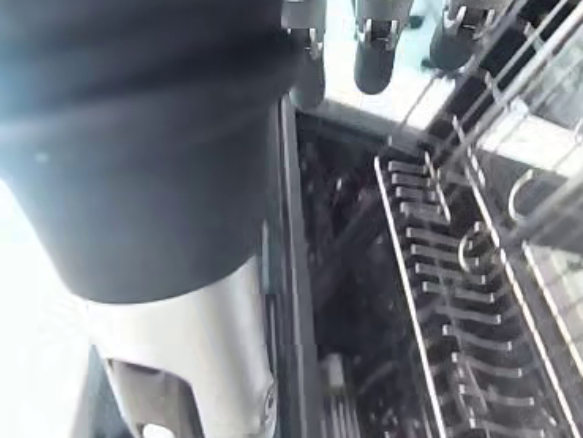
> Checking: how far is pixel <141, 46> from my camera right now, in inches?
1.9 in
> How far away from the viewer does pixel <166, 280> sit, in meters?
0.060 m
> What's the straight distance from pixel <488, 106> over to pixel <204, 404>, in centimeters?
50.9 cm
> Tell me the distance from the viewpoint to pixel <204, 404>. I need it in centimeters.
7.0 cm
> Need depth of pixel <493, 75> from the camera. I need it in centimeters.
50.0 cm
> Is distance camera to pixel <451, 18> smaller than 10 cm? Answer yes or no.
No
